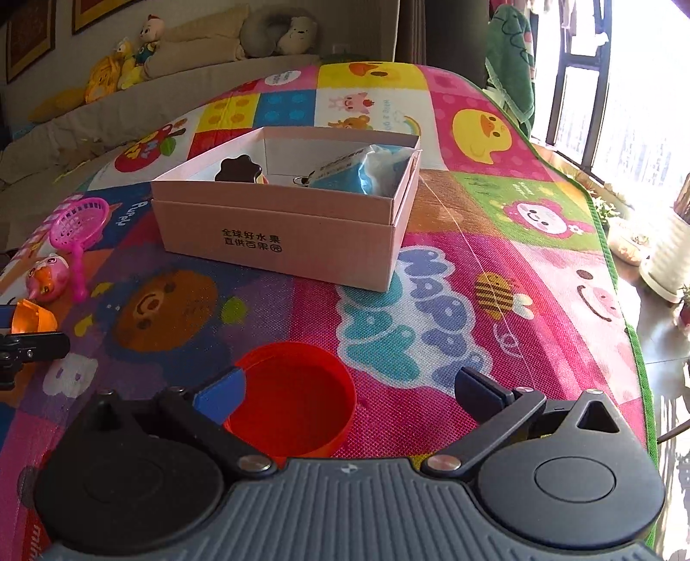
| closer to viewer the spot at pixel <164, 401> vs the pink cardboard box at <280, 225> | the spot at pixel <164, 401> |
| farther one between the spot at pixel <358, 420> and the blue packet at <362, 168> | the blue packet at <362, 168> |
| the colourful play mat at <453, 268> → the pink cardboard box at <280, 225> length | 13.2cm |
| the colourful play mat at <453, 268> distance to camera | 23.8cm |
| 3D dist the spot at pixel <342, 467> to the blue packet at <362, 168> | 20.2cm |
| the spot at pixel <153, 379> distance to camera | 15.4cm |
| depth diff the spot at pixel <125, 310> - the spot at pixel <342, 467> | 14.1cm |
